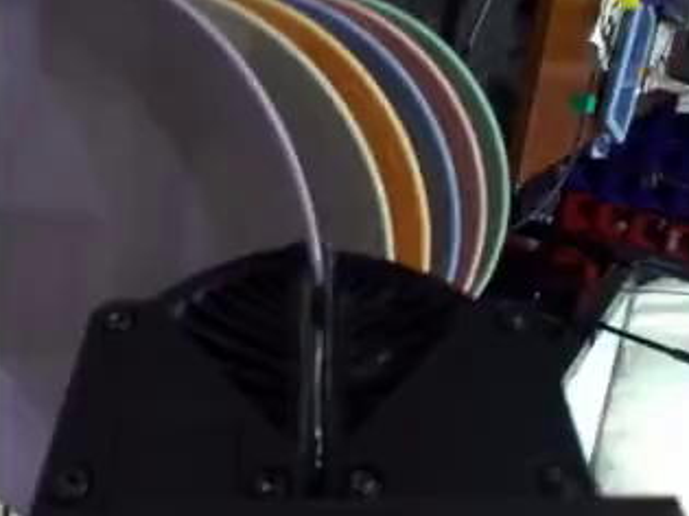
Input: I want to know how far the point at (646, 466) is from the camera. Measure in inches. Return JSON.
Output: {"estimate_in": 117.4}
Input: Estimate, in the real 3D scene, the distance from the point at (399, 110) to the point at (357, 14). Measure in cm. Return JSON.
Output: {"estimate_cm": 4.5}
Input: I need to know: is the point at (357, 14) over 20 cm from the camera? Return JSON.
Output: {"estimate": true}
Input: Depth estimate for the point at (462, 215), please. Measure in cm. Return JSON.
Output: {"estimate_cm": 30.0}
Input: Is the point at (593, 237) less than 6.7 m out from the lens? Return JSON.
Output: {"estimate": true}
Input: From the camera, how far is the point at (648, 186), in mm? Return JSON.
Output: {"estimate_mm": 4924}
